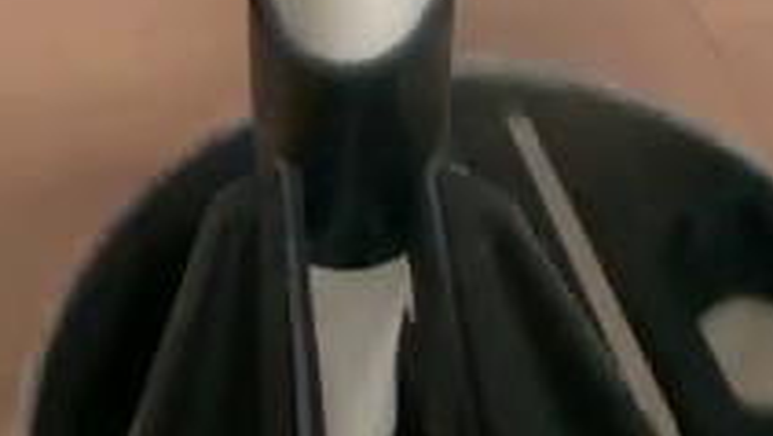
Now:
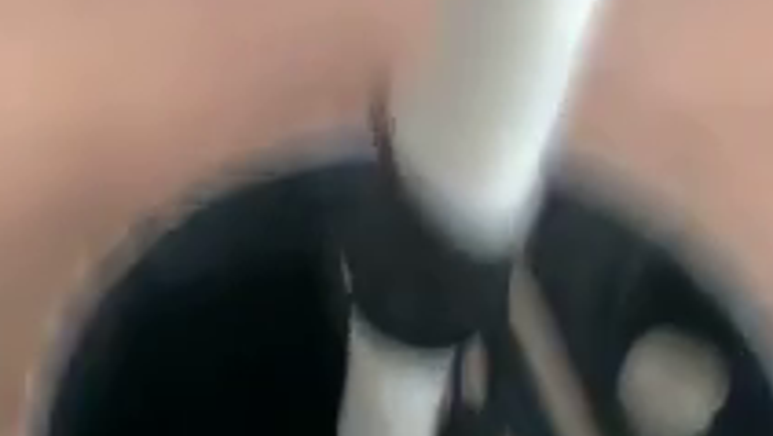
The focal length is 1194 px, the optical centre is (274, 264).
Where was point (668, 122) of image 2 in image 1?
[722, 47]
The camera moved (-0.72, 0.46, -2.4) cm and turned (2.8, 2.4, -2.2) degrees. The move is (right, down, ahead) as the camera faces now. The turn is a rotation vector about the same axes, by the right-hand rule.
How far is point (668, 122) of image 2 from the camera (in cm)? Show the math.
Match in image 1: (722, 47)
Lens distortion: small
Without the rotation = (722, 47) rotated by (-2.8, -2.4, 2.2) degrees = (669, 125)
Parallax in y = 125 - 122 = 3 px, too small to triangulate
Estimated depth ≈ 55.0 cm
